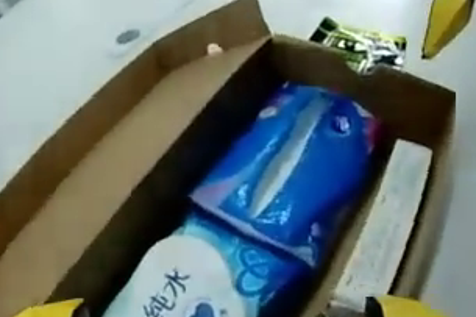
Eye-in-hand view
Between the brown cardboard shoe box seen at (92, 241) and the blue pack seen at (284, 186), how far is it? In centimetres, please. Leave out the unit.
12.0
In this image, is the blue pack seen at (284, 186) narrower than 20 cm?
Yes.
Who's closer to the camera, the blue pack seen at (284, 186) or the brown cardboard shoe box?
brown cardboard shoe box
